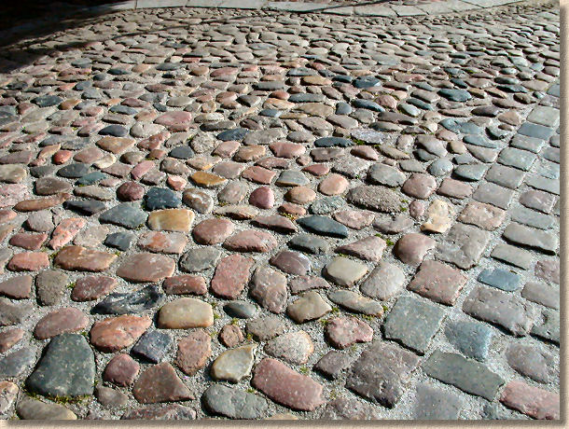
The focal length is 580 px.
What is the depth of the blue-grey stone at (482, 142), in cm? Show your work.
Edge pixels: (462, 137), (498, 146)
True span ≈ 20.6 cm
Span in the image = √((498 − 462)² + (146 − 137)²) = 37 px
Depth = focal length × true span / span in the image = 580 × 20.6 / 37 = 322.9 cm
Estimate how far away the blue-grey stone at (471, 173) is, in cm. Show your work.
Edge pixels: (452, 172), (485, 172)
True span ≈ 16.7 cm
Span in the image = 485 − 452 = 33 px
Depth = focal length × true span / span in the image = 580 × 16.7 / 33 = 293.5 cm
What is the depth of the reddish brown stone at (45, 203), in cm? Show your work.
Edge pixels: (13, 208), (70, 197)
True span ≈ 26.9 cm
Span in the image = √((70 − 13)² + (208 − 197)²) = 58 px
Depth = focal length × true span / span in the image = 580 × 26.9 / 58 = 269.0 cm
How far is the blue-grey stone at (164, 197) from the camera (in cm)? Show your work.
Edge pixels: (142, 202), (180, 198)
True span ≈ 17.9 cm
Span in the image = √((180 − 142)² + (202 − 198)²) = 38 px
Depth = focal length × true span / span in the image = 580 × 17.9 / 38 = 273.2 cm
